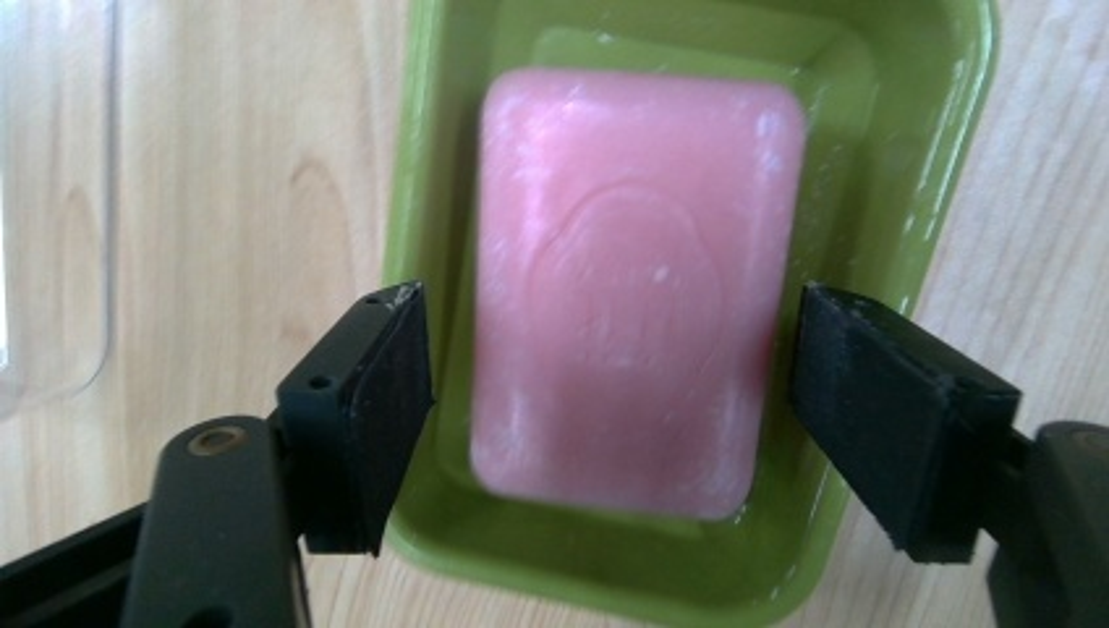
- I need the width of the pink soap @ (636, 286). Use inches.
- 2.0 inches
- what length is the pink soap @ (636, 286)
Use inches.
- 2.9 inches
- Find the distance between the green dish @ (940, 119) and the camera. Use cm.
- 8.8 centimeters
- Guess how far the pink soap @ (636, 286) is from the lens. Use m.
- 0.093 meters
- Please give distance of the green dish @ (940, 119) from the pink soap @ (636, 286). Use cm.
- 5.4 centimeters
